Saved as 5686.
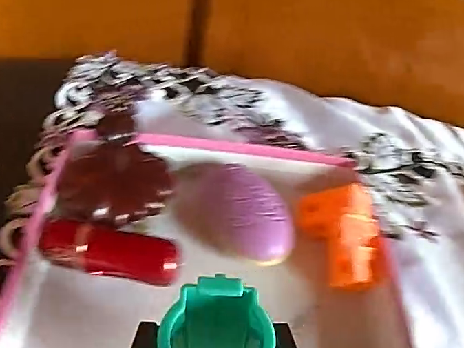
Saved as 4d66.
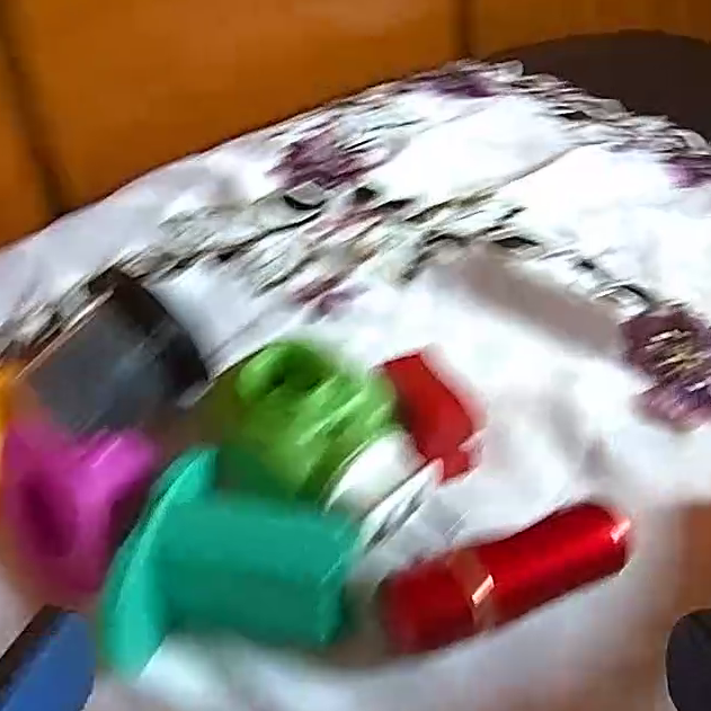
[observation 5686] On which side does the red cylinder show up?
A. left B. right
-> A.
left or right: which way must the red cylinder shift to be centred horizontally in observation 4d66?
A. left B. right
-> A.
